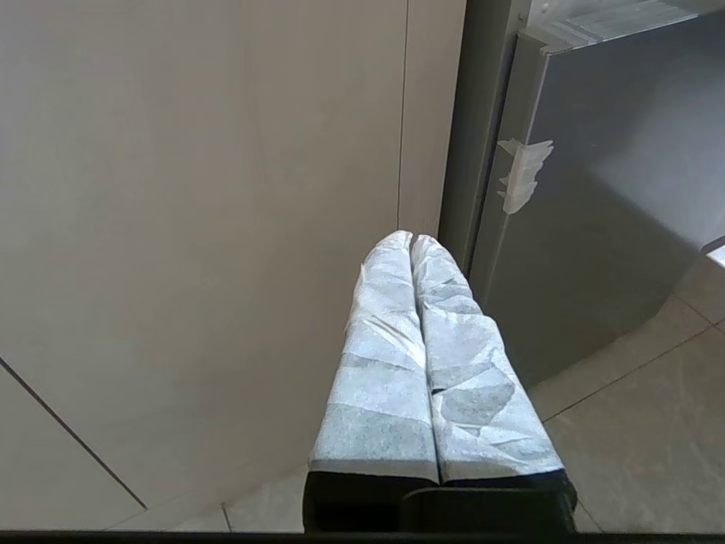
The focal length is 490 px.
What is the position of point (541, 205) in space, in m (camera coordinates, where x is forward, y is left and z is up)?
(0.636, -0.230, 0.085)

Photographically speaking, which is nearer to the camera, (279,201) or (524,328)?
(279,201)

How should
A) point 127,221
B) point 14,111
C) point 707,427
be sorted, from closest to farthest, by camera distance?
point 14,111 < point 127,221 < point 707,427

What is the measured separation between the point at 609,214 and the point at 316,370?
515 mm

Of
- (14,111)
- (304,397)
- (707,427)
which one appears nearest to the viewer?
(14,111)

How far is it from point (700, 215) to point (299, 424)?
0.853 m

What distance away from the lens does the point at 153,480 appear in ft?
2.590

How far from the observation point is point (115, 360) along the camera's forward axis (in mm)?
575

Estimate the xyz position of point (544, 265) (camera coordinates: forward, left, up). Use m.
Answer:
(0.754, -0.278, 0.010)

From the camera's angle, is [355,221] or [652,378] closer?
[355,221]

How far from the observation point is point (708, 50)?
58.9cm

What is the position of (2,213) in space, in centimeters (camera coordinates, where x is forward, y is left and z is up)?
(40.7, 29.5, 4.8)

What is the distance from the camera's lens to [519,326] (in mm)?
864

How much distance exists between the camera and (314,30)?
43.2cm

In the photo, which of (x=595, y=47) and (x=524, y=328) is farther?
(x=524, y=328)

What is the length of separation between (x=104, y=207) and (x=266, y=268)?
0.643 feet

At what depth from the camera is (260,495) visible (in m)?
0.982

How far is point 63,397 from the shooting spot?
57.3cm

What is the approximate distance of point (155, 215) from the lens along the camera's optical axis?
475mm

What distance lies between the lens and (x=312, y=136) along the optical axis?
0.503 meters

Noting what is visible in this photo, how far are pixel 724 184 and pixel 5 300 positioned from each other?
109.9 centimetres

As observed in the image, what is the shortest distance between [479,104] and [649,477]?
888 mm

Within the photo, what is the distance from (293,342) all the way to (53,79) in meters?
0.448
